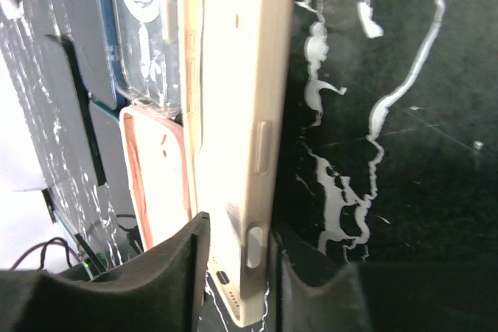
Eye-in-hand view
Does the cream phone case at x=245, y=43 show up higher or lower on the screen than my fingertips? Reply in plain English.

In the photo, the cream phone case at x=245, y=43 appears higher than the fingertips.

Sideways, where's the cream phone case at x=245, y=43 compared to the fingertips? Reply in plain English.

Approximately 0.2 inches right.

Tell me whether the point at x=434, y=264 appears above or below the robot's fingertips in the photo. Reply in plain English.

In the photo, the point at x=434, y=264 is below the robot's fingertips.

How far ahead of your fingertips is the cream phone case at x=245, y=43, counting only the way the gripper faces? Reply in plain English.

0.4 inches or so.

